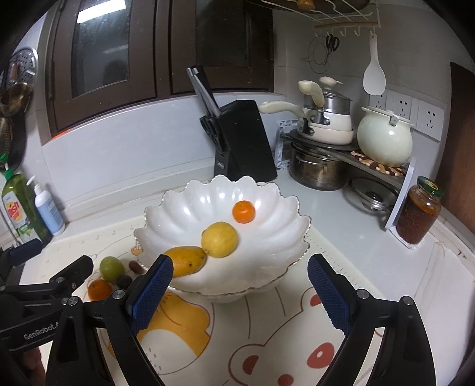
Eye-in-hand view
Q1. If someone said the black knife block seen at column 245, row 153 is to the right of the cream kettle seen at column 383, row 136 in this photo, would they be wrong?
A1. Yes.

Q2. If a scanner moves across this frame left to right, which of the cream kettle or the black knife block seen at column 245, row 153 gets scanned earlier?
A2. The black knife block.

